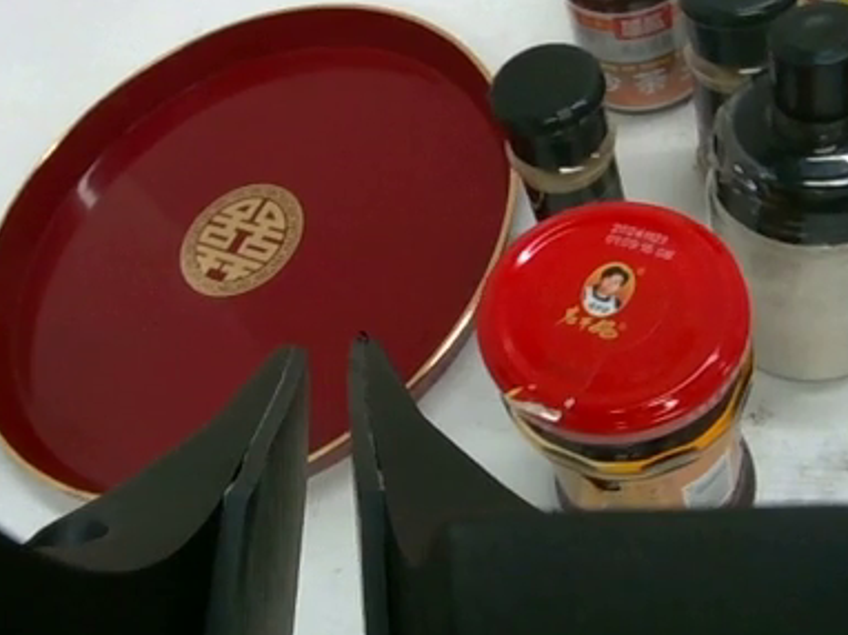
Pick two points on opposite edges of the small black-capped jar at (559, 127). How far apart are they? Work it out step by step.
True span ≈ 3.6 cm
Opposite edges: (505, 141), (606, 115)
Apparent span = √((606 − 505)² + (141 − 115)²) = 104 px
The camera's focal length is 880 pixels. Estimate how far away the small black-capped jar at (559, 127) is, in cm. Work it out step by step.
Depth = focal length × true span / apparent span = 880 × 3.6 / 104 = 30.5 cm
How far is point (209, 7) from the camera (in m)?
0.600
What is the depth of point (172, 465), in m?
0.093
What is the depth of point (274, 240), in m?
0.448
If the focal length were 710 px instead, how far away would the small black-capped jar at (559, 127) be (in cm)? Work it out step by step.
Depth = focal length × true span / apparent span = 710 × 3.6 / 104 = 24.6 cm
